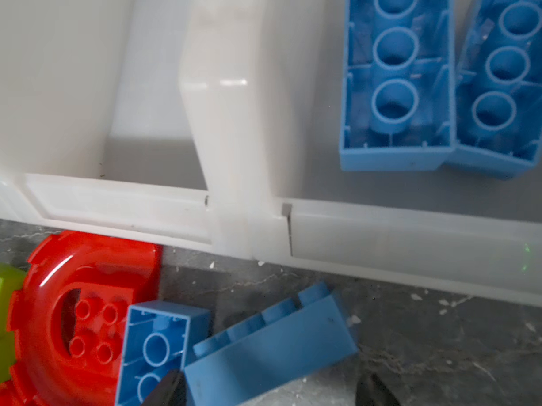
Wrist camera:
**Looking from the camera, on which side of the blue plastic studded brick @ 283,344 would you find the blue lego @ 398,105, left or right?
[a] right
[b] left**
a

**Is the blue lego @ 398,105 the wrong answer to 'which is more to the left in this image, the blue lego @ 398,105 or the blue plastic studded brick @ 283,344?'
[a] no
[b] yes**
b

